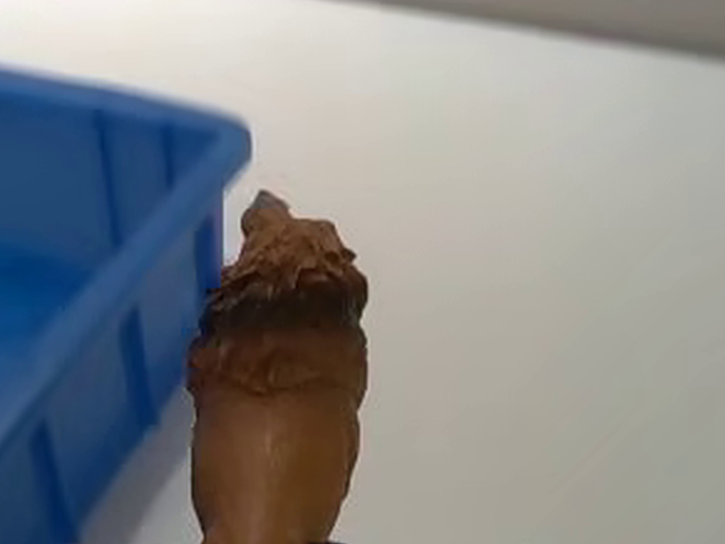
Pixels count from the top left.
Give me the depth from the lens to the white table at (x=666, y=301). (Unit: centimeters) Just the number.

36.3

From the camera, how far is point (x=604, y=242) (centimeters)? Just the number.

39.0

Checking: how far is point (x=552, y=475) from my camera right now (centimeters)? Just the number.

29.5

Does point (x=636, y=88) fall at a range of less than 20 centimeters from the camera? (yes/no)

No

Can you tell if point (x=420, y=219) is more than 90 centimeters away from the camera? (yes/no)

No

